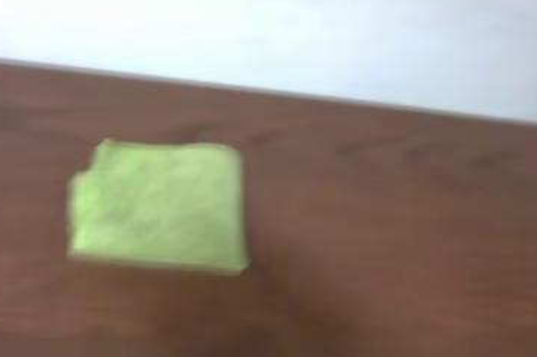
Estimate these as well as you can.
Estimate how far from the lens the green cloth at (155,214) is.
17.4 inches
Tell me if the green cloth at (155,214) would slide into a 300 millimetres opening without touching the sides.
yes
